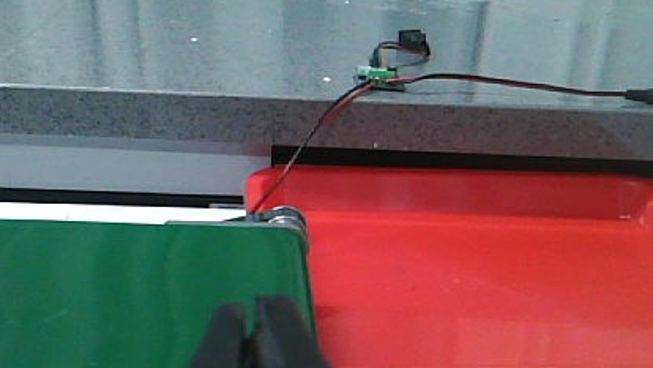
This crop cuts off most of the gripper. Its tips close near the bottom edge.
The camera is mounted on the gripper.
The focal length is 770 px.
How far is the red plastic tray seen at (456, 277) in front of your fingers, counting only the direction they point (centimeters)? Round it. 36
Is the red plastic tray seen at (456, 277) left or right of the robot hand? right
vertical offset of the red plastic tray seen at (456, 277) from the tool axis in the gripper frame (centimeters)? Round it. down 19
